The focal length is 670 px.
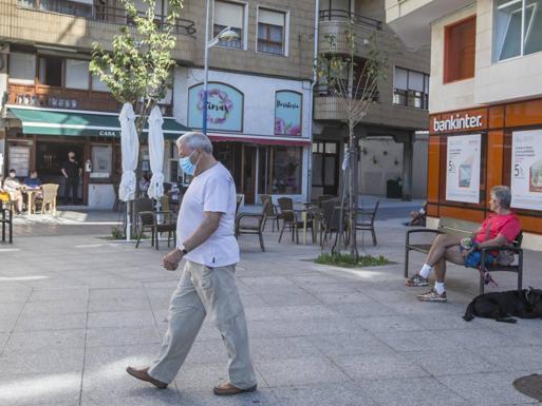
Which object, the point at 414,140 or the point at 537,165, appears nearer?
the point at 537,165

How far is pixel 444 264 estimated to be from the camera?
7468 mm

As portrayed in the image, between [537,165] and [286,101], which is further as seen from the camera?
[286,101]

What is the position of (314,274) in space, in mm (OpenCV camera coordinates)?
(591, 980, 9188)

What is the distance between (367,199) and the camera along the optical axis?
3323cm

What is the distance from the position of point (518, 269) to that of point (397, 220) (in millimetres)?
13927

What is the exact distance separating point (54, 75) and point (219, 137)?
651cm

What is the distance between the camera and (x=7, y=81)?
2217 cm

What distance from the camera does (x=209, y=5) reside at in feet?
86.9

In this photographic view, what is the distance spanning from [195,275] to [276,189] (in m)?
24.8

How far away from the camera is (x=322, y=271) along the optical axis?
31.1ft

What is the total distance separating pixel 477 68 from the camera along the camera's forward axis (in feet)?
47.8

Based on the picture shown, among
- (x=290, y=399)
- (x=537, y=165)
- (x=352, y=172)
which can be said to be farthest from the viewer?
(x=537, y=165)

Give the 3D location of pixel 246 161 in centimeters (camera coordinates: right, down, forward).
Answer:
(-102, -173, 2840)

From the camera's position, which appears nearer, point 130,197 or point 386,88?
point 130,197

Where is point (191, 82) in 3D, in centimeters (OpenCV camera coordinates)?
(-302, -460, 2589)

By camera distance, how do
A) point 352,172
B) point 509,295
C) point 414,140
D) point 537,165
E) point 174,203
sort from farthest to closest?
1. point 414,140
2. point 174,203
3. point 537,165
4. point 352,172
5. point 509,295

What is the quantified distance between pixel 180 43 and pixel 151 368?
70.2 ft

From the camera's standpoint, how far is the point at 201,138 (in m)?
4.52

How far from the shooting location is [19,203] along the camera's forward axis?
20.5 meters

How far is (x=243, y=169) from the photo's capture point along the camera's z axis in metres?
28.3

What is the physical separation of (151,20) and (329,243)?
6090mm

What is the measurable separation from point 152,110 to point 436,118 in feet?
24.5
